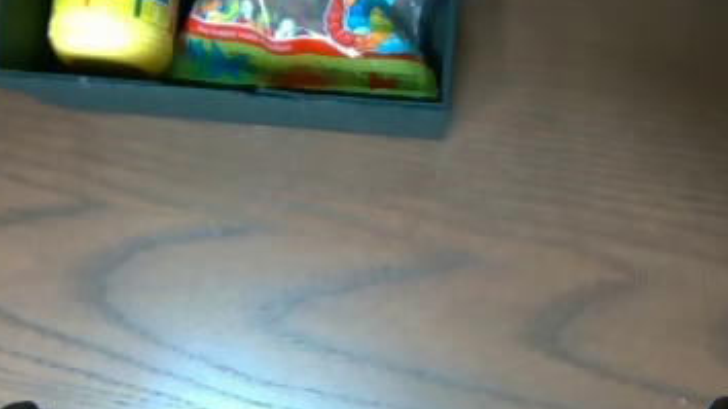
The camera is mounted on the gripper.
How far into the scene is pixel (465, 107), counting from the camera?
34.5 centimeters.
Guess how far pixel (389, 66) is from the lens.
31.3 centimeters.
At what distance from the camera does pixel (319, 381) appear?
34.2 centimeters.
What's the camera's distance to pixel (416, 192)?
34.4 centimeters.
